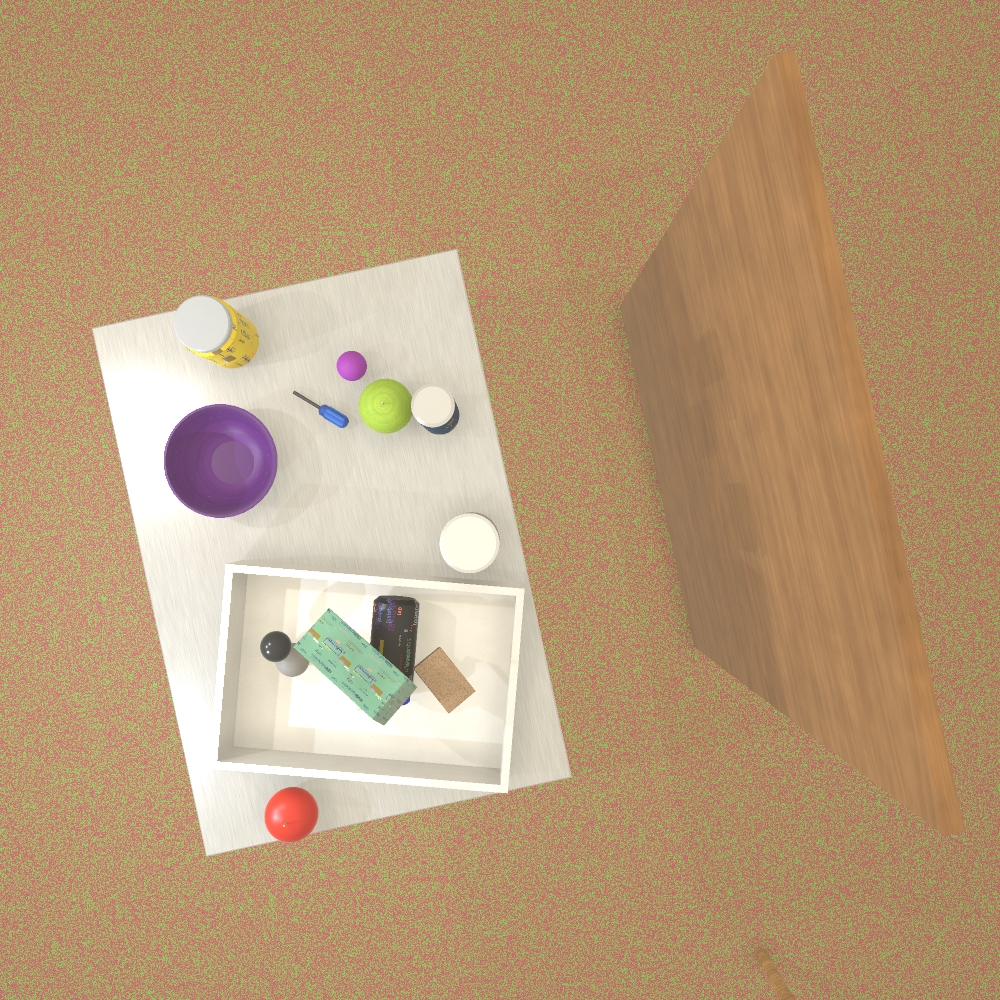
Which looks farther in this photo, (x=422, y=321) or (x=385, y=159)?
(x=385, y=159)

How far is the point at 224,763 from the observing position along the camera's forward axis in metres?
1.171

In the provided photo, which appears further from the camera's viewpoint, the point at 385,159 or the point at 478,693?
the point at 385,159

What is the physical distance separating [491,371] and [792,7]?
101.6 cm

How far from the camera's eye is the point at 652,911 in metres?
1.988

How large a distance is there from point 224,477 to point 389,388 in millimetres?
261

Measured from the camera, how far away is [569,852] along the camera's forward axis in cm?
198.8

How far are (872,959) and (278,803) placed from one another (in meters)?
1.474

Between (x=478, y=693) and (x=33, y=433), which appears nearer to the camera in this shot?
(x=478, y=693)

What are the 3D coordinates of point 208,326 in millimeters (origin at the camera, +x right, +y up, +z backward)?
(-352, 209, -1116)

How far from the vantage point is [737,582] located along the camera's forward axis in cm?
146.8

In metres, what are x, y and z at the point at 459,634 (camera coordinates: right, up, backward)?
(-0.054, -0.181, -1.243)

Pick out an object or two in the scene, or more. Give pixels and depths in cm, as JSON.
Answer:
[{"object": "ball", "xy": [275, 646], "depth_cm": 117.0}, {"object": "box", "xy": [355, 667], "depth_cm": 110.4}]

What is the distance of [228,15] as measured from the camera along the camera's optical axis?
78.32 inches

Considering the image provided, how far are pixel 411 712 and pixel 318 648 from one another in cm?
19.5

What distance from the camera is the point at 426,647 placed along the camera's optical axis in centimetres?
124.3

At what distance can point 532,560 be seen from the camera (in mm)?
1989

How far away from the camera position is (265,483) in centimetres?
122.3
